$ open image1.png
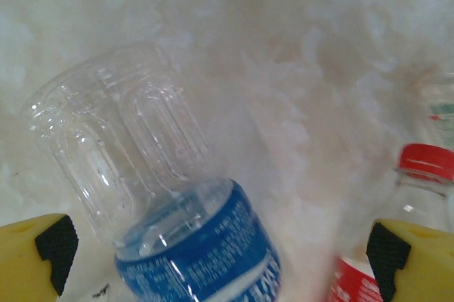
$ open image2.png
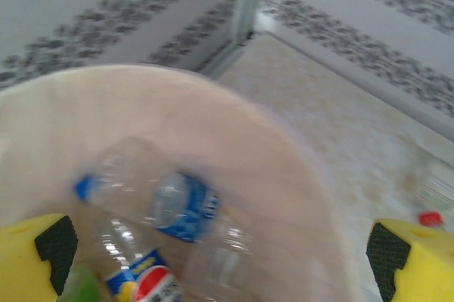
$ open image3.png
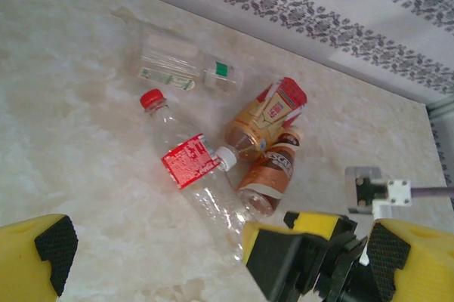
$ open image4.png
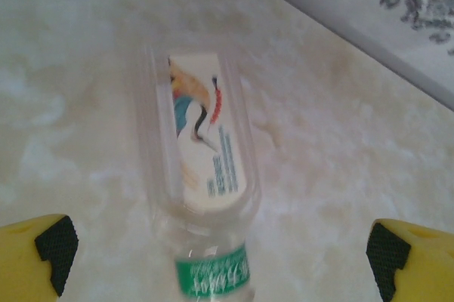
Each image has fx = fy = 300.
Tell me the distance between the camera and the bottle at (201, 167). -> about 16.4 centimeters
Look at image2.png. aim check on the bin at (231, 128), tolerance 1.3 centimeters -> no
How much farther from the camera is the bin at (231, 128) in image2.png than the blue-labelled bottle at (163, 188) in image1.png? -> 5.9 centimeters
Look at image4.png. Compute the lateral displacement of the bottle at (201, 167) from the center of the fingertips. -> left 1.0 centimeters
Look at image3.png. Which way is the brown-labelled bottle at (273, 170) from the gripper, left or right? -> right
